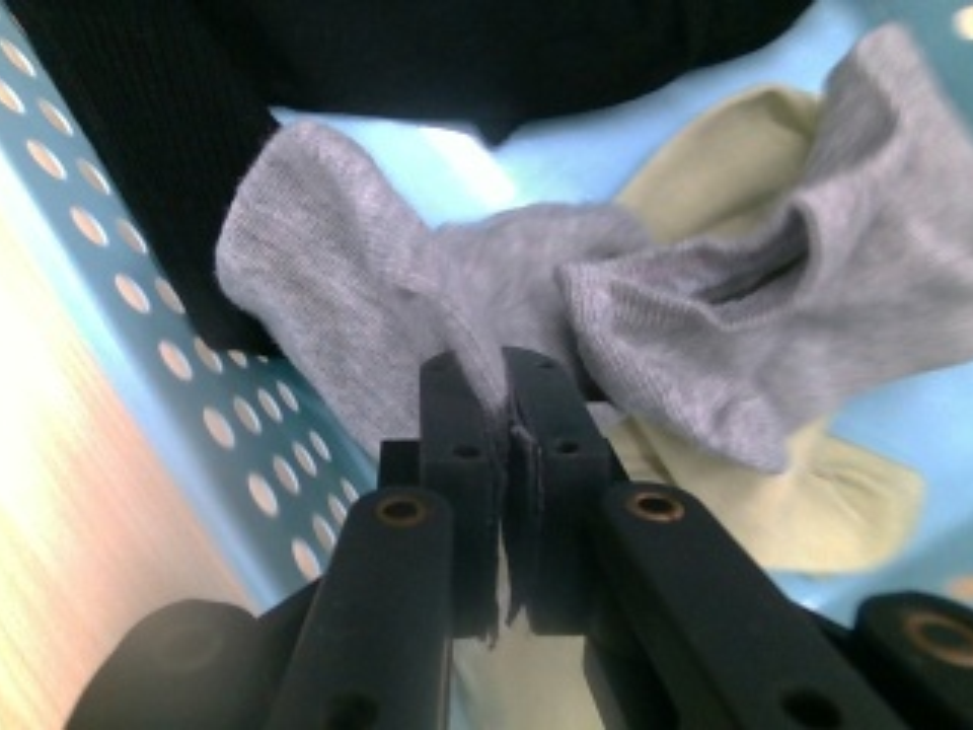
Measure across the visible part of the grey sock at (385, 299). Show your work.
Physical span ≈ 8.8 cm
Endpoints: (216, 252), (573, 352)
Span in the image = √((573 − 216)² + (352 − 252)²) = 371 px
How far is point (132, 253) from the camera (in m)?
0.132
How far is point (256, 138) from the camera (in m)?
0.174
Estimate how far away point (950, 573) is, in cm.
17.7
